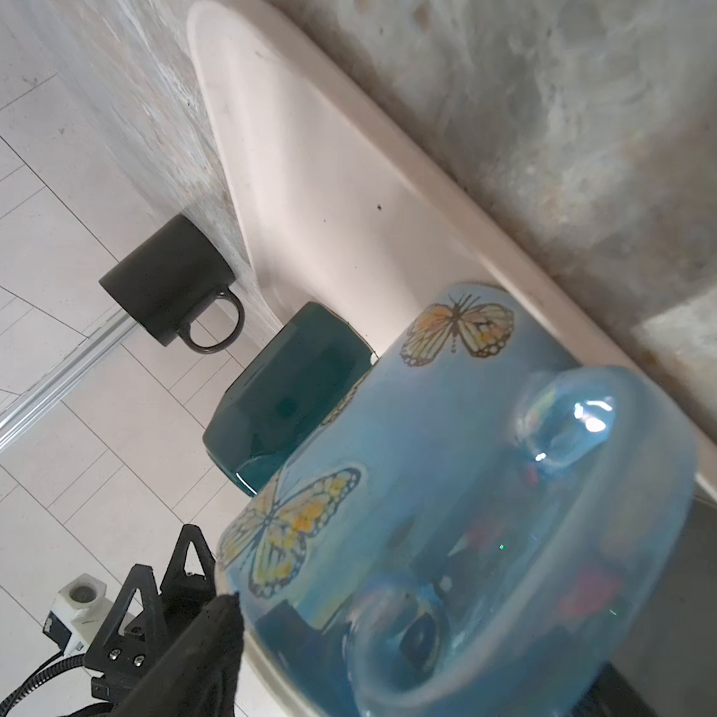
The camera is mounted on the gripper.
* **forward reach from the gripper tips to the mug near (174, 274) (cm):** 34.2
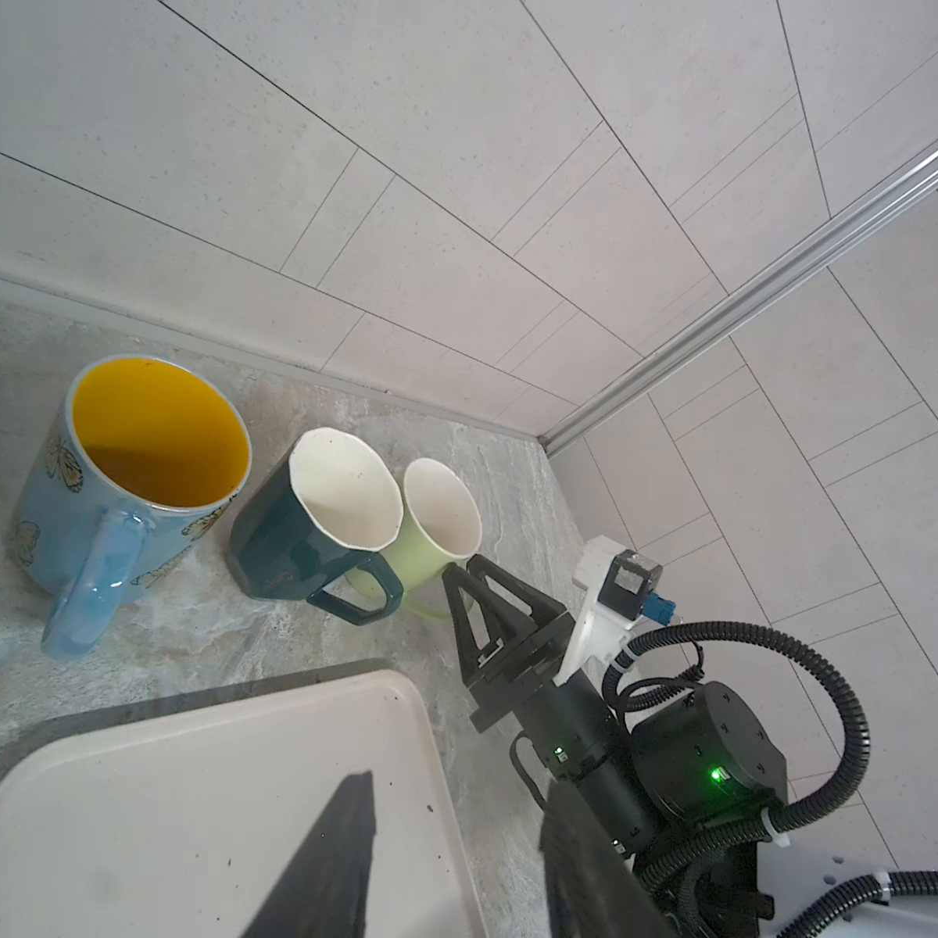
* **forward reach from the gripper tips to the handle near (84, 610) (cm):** 11.7
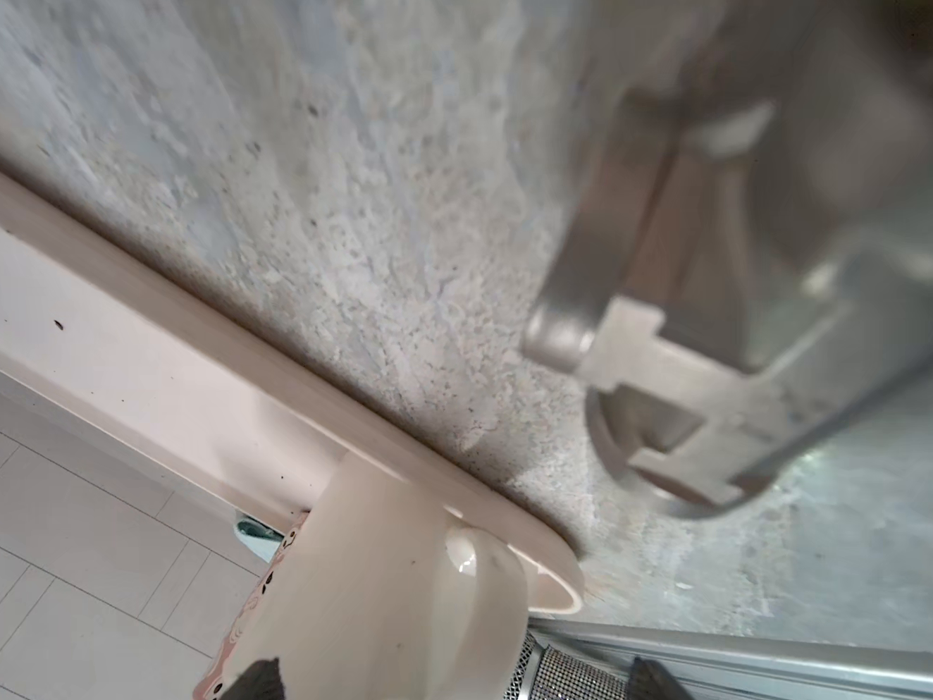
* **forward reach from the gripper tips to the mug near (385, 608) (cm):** 3.2
